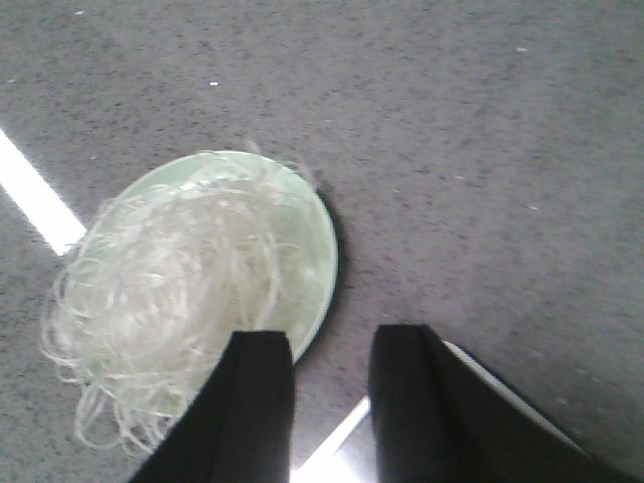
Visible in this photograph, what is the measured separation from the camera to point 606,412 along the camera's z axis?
0.277 metres

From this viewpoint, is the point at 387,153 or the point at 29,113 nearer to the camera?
the point at 387,153

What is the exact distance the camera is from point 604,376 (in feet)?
0.932

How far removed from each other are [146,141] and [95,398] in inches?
7.83

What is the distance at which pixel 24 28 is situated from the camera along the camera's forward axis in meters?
0.483

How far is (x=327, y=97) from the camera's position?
389 mm

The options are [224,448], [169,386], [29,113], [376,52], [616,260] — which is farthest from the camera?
[29,113]

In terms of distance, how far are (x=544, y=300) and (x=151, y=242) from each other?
237 millimetres

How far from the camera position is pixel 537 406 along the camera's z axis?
28.5 centimetres

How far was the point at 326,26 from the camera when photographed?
1.363ft

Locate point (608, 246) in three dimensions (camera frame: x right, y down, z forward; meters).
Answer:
(0.180, 0.010, 0.310)

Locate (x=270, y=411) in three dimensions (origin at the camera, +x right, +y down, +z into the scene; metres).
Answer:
(-0.008, 0.029, 0.080)

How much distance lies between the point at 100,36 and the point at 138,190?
0.188 m

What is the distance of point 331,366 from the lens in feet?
1.011

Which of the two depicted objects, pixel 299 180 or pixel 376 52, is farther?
pixel 376 52

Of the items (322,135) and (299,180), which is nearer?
(299,180)

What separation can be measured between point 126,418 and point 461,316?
0.222 m

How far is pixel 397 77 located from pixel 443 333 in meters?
0.197

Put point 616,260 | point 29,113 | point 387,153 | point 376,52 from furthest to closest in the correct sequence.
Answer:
point 29,113
point 376,52
point 387,153
point 616,260

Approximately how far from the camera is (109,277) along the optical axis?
0.297 m

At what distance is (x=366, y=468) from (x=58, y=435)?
0.204m

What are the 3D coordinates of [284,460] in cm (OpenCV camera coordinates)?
(-0.5, 3.6, 7.7)

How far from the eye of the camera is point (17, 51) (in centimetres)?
47.3
